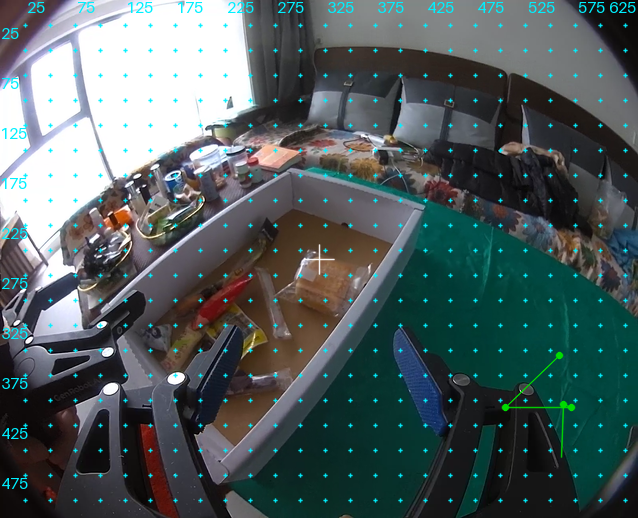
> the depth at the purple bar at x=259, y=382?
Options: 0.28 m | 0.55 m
0.28 m
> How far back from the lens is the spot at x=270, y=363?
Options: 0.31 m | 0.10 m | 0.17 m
0.31 m
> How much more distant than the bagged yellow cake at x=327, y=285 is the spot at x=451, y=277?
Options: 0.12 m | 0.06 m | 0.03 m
0.06 m
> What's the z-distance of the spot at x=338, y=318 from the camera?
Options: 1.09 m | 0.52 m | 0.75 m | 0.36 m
0.36 m
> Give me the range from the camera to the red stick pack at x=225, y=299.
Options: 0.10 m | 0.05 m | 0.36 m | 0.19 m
0.36 m
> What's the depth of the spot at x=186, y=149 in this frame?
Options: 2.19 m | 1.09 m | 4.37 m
1.09 m
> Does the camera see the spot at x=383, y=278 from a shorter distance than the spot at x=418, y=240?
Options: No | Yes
Yes
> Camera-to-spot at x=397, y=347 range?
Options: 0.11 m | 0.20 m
0.11 m
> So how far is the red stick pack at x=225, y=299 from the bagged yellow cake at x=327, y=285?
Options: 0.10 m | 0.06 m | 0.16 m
0.16 m
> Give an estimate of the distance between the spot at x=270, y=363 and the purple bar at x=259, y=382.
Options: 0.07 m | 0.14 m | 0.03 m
0.03 m
